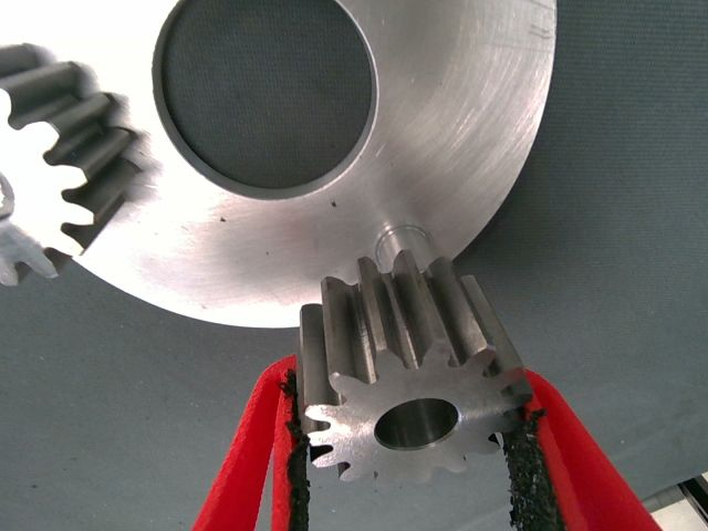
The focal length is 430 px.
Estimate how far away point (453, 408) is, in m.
0.077
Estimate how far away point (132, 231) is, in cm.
10.9
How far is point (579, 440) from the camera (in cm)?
6.8
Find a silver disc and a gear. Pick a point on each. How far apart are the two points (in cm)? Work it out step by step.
Silver disc: at (207, 251), depth ~ 11.5 cm
Gear: at (64, 176), depth ~ 7.4 cm
Gap across the image ~ 1.5 cm
Depth gap = 11.5 - 7.4 = 4.1 cm
Total distance = sqrt(gap across the image**2 + depth gap**2) = sqrt(1.5**2 + 4.1**2) = 4.4 cm
